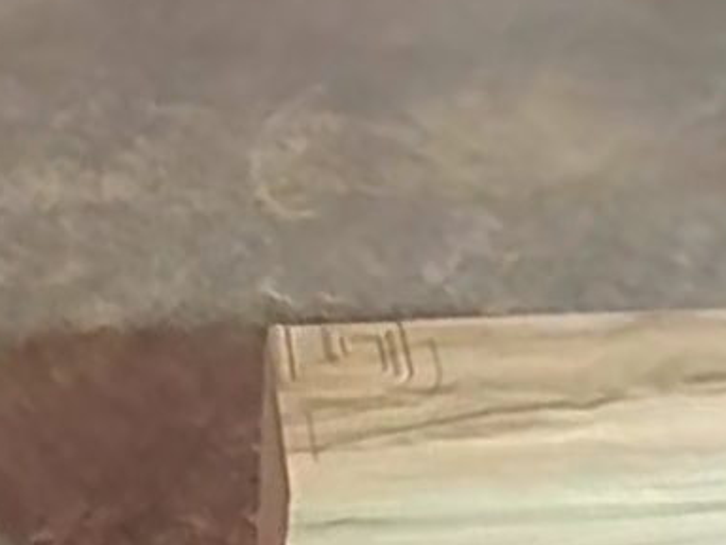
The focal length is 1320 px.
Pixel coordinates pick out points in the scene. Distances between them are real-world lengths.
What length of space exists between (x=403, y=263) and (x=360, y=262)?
6.6 centimetres

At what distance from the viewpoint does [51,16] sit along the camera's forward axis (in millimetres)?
2604

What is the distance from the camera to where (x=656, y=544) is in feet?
3.865

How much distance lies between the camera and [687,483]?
1147 mm

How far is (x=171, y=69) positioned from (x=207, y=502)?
914 mm

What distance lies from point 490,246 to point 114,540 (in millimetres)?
742

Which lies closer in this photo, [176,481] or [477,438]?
[477,438]

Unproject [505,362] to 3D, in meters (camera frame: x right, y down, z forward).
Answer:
(0.126, 0.081, 1.197)

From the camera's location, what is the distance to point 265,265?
6.678ft

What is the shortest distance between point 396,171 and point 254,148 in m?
0.235

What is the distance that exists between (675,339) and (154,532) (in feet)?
2.453

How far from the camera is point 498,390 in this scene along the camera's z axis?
1.177 m

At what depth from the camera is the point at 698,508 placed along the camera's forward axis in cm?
115.6

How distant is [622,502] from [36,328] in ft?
3.465

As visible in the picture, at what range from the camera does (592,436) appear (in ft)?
3.800

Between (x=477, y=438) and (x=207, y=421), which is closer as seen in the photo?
(x=477, y=438)

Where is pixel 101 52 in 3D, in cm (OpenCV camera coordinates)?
(-49.5, -41.4, 250.1)

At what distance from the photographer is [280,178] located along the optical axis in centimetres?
215.4

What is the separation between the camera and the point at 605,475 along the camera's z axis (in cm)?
113.7

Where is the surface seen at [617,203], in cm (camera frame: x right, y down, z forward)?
(39.2, -10.4, 211.9)
